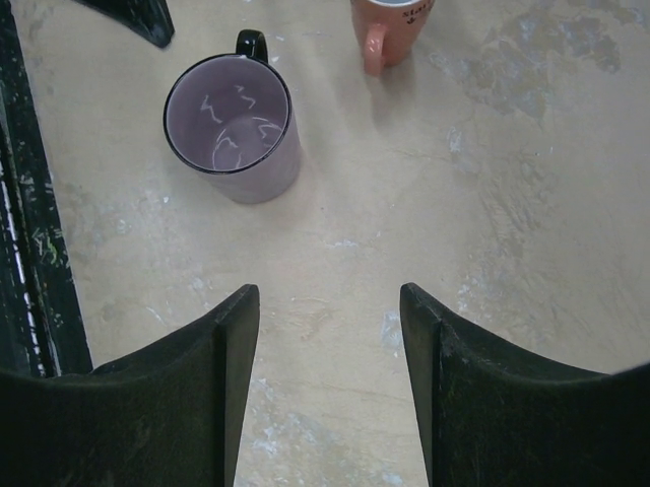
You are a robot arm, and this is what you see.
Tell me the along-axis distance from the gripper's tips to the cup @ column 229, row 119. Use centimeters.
21.5
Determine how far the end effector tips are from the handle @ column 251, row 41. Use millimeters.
226
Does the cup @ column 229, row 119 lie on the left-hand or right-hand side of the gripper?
left
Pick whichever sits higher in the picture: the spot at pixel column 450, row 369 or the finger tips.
the finger tips
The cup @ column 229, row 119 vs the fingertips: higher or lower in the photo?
higher
